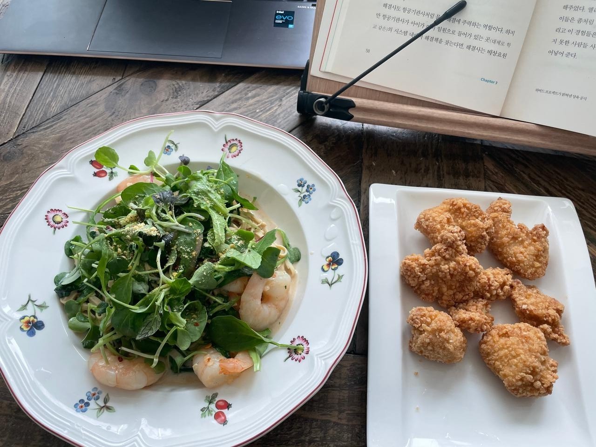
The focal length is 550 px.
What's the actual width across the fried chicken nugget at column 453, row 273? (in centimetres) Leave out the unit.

5.6

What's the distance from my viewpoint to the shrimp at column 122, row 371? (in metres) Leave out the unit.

0.340

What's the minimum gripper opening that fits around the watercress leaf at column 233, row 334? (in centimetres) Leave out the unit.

2.1

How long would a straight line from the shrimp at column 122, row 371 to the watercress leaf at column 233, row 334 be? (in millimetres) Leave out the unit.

72

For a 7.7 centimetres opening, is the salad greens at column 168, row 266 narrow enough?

No

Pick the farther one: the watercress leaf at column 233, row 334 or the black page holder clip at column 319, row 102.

black page holder clip

